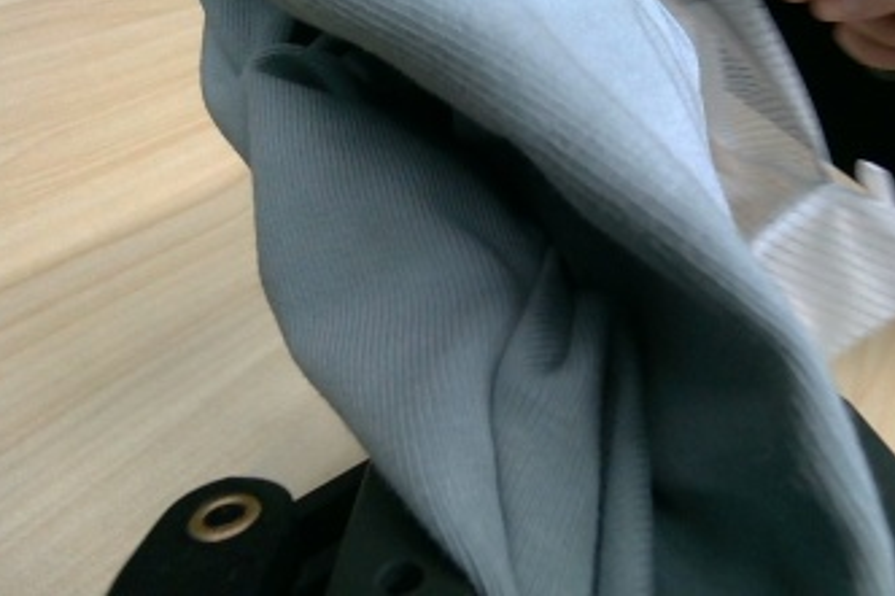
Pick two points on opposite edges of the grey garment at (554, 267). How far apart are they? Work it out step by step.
Actual size ≈ 4.9 cm
Opposite edges: (306, 374), (720, 197)
Apparent size = √((720 − 306)² + (374 − 197)²) = 450 px
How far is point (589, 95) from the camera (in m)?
0.058
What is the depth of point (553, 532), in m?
0.063
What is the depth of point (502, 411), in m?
0.068
